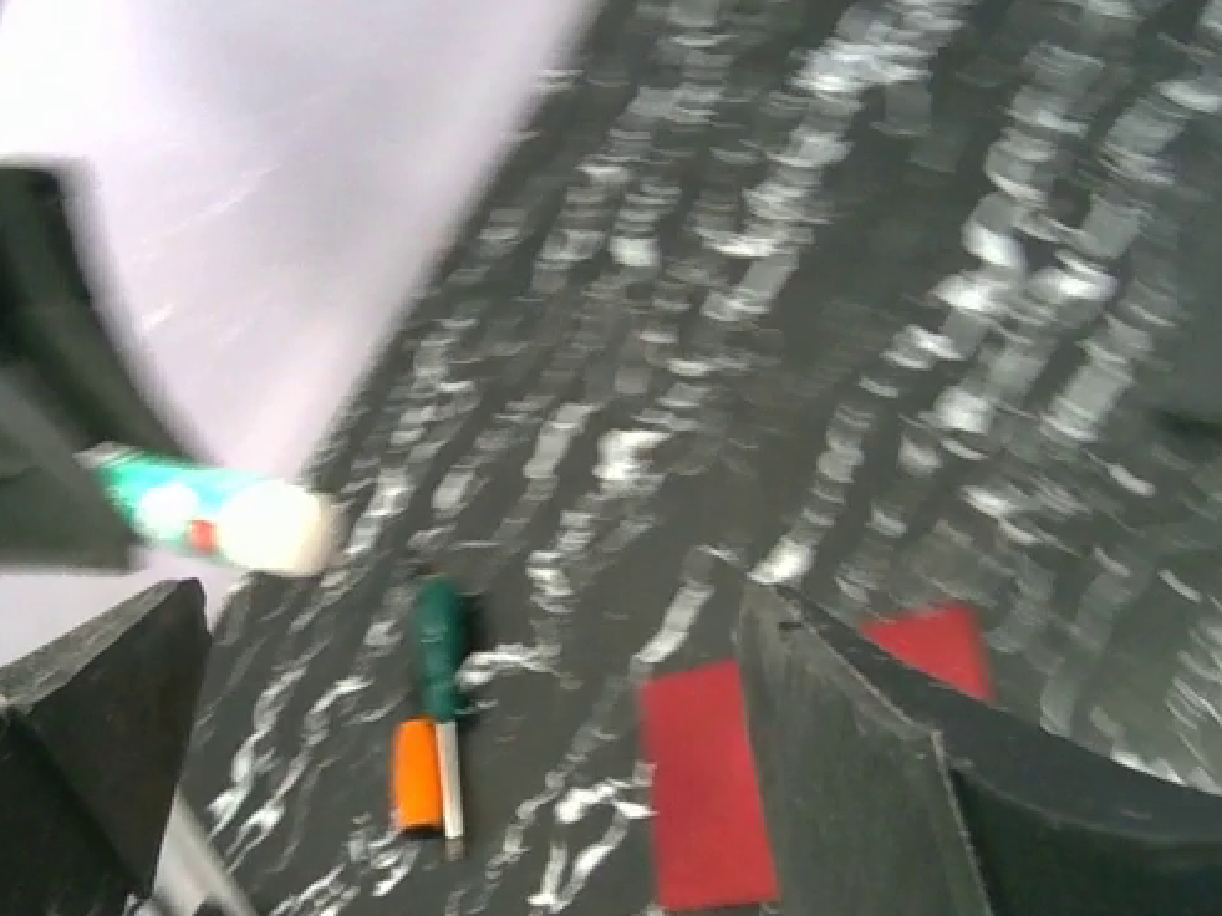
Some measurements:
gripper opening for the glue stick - 0.019 meters.
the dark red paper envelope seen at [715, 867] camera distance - 0.490 meters.
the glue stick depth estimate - 0.227 meters.
